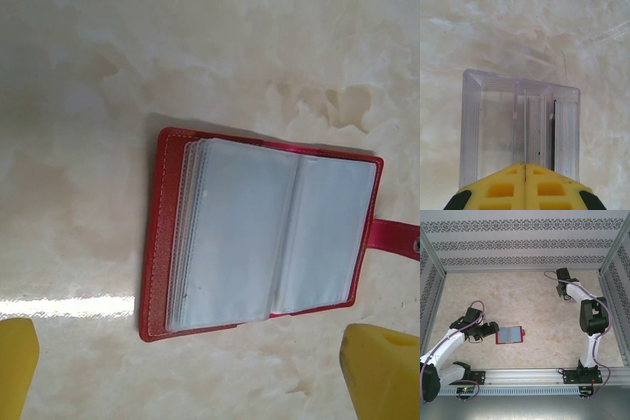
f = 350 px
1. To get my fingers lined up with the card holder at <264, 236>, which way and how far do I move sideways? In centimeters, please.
Right 4.0 centimetres.
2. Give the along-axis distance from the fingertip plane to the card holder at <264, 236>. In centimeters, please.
About 9.2 centimetres.
